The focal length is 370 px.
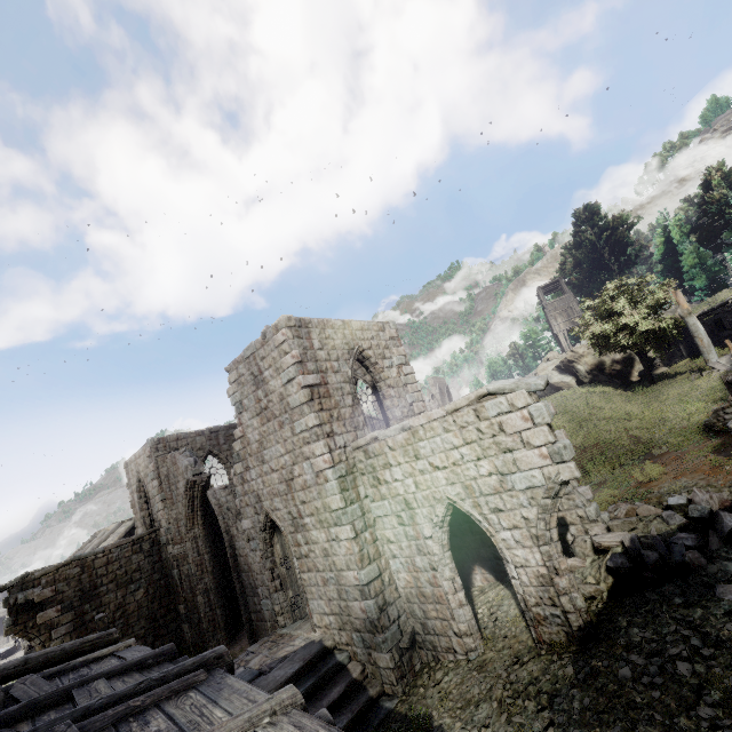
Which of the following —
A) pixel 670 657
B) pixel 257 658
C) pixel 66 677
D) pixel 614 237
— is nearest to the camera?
pixel 670 657

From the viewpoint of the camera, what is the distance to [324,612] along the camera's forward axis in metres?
11.3

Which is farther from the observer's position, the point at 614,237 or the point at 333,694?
the point at 614,237

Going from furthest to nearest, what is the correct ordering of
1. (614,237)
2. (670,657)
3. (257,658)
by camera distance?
1. (614,237)
2. (257,658)
3. (670,657)

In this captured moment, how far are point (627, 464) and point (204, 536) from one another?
61.7ft

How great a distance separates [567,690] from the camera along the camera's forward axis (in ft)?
22.2

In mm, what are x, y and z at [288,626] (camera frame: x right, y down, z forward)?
(-2714, 9148, 12867)

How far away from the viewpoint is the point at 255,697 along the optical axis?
161 inches

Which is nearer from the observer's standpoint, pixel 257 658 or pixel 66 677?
pixel 66 677

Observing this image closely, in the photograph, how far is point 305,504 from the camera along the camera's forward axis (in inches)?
457

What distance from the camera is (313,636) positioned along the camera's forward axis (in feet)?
37.8

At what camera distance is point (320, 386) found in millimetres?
11789

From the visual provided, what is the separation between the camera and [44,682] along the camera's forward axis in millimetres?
6090

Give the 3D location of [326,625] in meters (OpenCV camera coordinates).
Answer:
(-1.21, 7.97, 11.27)

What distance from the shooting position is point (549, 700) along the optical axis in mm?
6785

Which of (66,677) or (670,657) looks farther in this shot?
(66,677)

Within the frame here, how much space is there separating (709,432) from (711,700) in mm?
10424

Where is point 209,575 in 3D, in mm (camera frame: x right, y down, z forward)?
(-7318, 9838, 17156)

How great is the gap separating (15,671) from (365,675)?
322 inches

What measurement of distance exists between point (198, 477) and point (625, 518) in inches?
659

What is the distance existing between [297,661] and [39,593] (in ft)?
43.6

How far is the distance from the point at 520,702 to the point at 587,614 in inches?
84.7

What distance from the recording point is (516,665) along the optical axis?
26.4 ft
